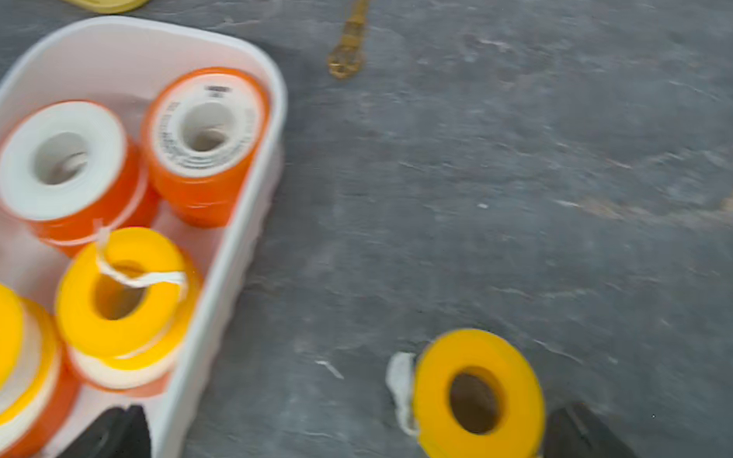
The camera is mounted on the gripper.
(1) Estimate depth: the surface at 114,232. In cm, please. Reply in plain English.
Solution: The surface at 114,232 appears at a camera distance of 26.0 centimeters.
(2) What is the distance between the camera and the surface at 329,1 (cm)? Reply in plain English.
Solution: Seen from the camera, the surface at 329,1 lies at a depth of 38.2 centimeters.
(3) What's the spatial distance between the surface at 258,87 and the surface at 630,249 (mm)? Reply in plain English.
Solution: Measured point to point, the surface at 258,87 and the surface at 630,249 are 227 millimeters apart.
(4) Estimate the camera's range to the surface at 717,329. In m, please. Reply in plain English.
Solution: Along the camera's viewing axis, the surface at 717,329 is 0.290 meters out.
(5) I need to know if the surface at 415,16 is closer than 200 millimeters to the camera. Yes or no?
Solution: no
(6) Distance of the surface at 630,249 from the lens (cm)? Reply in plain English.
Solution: Looking through the camera, the surface at 630,249 is about 30.6 centimeters away.
